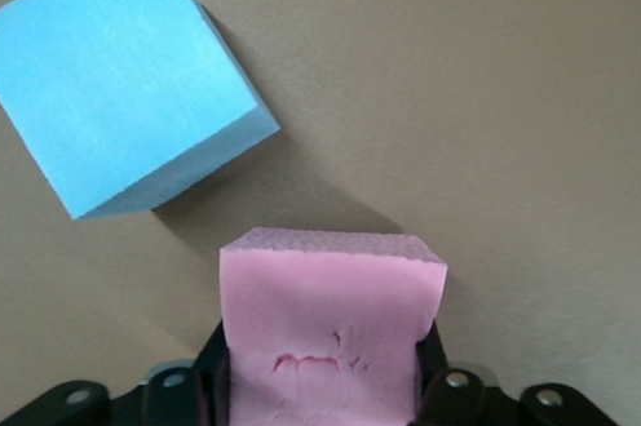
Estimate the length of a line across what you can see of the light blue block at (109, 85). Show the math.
Actual size ≈ 6.0 cm
Opposite edges: (23, 141), (211, 22)
Size in the image = sqrt((211 - 23)^2 + (141 - 22)^2) = 222 px
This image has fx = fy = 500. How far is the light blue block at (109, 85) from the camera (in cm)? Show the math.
Distance from the camera = focal length * actual size / size in the image = 500 * 6.0 / 222 = 13.5 cm
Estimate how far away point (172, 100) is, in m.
0.136
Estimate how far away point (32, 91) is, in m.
0.134
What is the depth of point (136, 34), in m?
0.136
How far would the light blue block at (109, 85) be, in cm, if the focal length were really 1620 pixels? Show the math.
Distance from the camera = focal length * actual size / size in the image = 1620 * 6.0 / 222 = 43.8 cm
